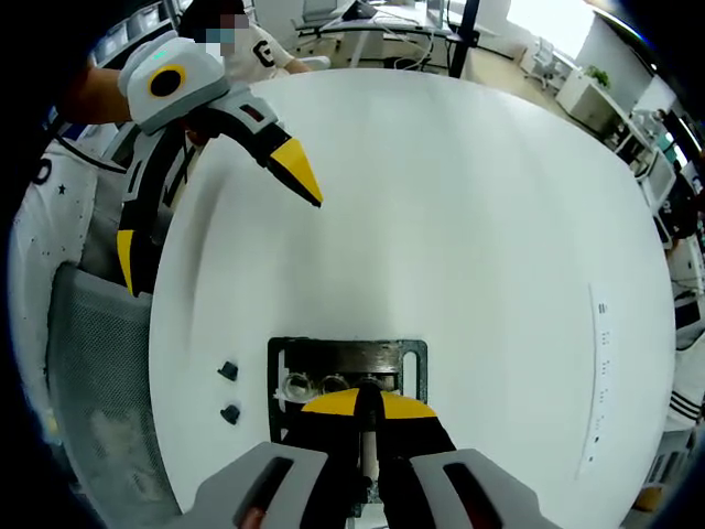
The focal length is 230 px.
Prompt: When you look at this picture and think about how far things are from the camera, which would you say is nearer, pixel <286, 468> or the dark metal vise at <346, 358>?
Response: Pixel <286, 468>.

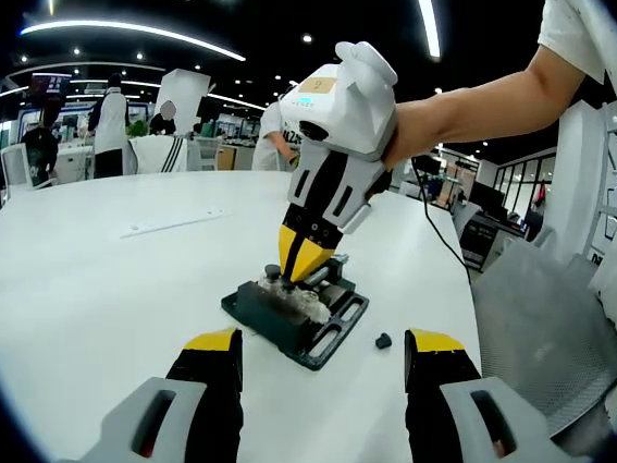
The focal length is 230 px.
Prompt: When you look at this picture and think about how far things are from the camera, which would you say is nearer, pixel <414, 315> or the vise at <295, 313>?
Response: The vise at <295, 313>.

